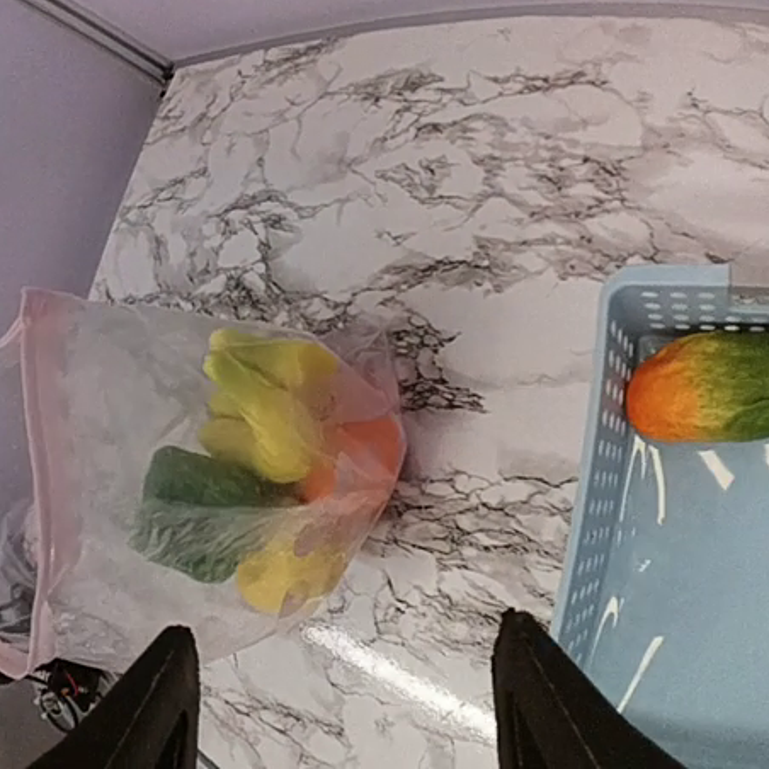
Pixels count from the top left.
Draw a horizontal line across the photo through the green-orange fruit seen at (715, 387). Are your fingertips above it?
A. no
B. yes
A

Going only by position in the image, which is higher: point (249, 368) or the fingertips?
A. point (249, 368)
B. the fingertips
A

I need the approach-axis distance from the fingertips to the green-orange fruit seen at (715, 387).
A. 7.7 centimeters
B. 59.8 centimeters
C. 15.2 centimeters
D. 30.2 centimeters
C

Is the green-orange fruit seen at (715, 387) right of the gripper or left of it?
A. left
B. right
B

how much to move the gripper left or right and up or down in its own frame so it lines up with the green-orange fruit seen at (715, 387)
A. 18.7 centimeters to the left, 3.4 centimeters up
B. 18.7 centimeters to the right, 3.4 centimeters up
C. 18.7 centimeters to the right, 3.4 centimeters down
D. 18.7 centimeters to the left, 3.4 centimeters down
C

